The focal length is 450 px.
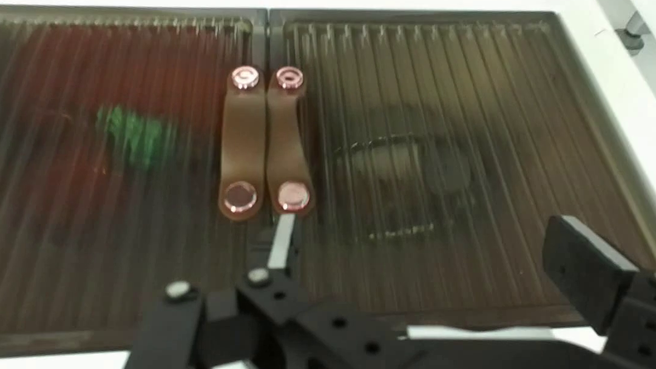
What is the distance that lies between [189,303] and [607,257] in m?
0.116

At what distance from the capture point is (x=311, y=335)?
0.293ft

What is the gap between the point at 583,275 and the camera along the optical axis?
0.134 m

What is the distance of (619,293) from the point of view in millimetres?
120

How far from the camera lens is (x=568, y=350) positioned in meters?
0.093

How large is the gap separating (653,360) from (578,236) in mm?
64

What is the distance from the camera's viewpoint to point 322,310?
0.310 feet

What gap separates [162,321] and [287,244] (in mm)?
46

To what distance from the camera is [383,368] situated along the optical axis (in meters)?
0.079

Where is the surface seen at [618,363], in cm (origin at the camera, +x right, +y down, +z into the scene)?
(5.1, 3.2, 7.7)

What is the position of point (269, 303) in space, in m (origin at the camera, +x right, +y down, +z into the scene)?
(-0.014, 0.028, 0.106)

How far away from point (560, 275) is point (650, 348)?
6.6 centimetres

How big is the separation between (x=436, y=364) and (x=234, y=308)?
0.054 metres

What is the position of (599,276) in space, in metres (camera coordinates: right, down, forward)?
(0.079, 0.027, 0.127)

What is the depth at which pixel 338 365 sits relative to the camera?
0.276 ft

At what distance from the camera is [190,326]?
3.77 inches

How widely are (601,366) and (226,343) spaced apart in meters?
0.081

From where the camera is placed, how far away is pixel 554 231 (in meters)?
0.153
